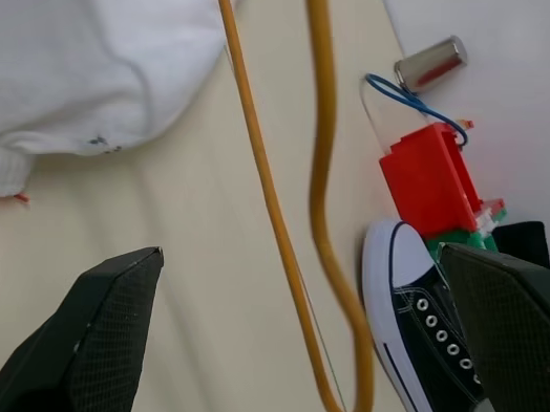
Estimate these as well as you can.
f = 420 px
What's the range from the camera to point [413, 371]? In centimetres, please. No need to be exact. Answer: 35
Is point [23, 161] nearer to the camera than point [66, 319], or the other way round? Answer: point [66, 319]
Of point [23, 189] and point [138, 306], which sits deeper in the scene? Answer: point [23, 189]
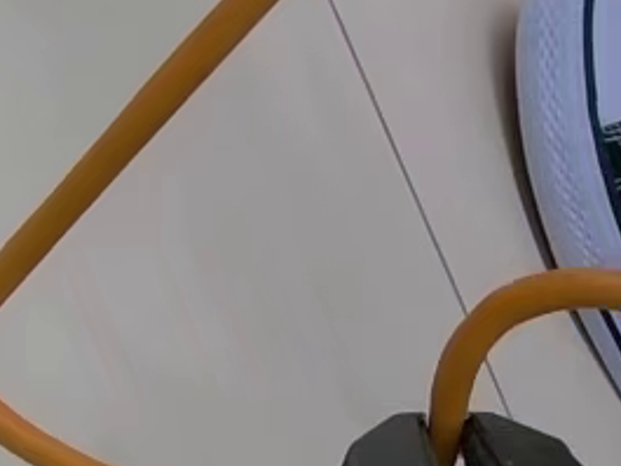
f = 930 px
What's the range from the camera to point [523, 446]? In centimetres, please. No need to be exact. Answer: 8
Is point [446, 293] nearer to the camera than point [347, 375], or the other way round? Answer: point [347, 375]
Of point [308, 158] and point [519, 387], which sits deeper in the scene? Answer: point [519, 387]
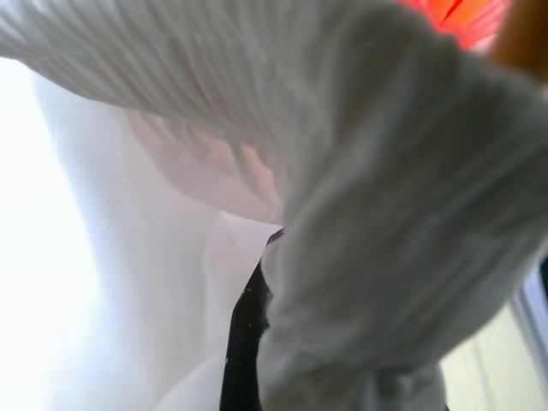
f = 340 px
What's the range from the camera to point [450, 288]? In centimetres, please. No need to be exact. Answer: 7
